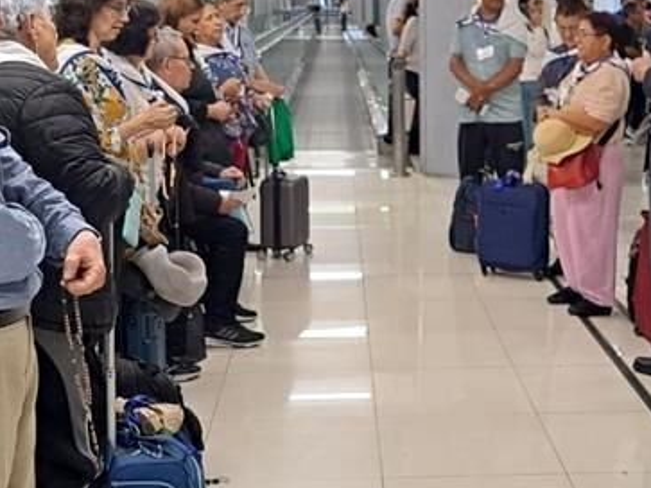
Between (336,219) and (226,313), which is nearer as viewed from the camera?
(226,313)

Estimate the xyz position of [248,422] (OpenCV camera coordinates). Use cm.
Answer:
(-28, 65, 466)

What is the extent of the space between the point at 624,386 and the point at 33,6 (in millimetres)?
2852

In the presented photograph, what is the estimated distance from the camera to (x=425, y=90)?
11.2m

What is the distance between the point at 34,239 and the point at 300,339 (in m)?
3.56

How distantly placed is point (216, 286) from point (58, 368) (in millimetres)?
2774

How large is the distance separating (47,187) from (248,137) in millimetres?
4698

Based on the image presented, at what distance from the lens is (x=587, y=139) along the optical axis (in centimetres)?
596

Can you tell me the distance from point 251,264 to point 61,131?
15.3 ft

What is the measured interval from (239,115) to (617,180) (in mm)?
2098

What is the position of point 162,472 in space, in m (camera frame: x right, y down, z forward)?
(-0.41, 0.57, 3.20)

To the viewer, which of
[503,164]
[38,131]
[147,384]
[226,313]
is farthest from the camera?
[503,164]

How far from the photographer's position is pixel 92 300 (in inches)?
120

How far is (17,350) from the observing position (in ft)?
7.85

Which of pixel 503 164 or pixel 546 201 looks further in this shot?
pixel 503 164

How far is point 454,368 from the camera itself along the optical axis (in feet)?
17.4

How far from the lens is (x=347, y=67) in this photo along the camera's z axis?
2814 centimetres

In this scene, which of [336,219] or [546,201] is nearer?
[546,201]

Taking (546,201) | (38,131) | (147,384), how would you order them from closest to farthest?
(38,131)
(147,384)
(546,201)

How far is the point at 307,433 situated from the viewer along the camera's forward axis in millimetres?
4527

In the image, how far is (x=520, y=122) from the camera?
8307mm

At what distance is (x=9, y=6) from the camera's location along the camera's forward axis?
3.16m

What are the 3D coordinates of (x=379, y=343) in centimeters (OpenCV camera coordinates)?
(25, 45, 572)
